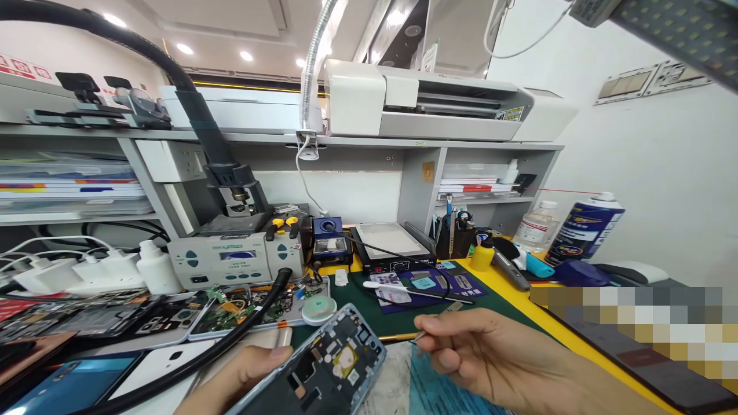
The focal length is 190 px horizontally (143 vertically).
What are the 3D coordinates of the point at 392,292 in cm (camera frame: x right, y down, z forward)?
(4.0, 20.0, 33.0)

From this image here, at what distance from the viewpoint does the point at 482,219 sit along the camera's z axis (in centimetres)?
64.5

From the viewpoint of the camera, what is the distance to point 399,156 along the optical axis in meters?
0.55

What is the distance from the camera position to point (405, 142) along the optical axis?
0.36 metres

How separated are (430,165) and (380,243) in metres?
0.26

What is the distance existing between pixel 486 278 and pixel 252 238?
1.496 ft

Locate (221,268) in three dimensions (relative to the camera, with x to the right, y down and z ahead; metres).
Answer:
(-0.246, 0.135, 0.305)

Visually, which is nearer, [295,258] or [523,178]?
[295,258]

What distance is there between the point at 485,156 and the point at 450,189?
24.7 centimetres

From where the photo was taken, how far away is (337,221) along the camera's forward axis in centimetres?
45.6

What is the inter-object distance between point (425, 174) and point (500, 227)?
0.40 metres

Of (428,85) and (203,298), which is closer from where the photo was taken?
(203,298)

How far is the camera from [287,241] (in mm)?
316

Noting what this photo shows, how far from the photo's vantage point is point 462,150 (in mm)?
571

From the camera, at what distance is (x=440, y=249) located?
1.440ft

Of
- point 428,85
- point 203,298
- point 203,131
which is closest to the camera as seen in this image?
point 203,131

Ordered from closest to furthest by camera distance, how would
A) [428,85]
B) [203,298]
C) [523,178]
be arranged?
[203,298]
[428,85]
[523,178]

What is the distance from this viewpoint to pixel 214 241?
0.29m

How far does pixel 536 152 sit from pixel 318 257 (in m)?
0.67

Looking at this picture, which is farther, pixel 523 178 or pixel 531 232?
pixel 523 178

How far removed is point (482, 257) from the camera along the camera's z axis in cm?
40.2

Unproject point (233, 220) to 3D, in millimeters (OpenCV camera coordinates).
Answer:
(-243, 30, 326)

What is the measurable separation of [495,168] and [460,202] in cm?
13.8
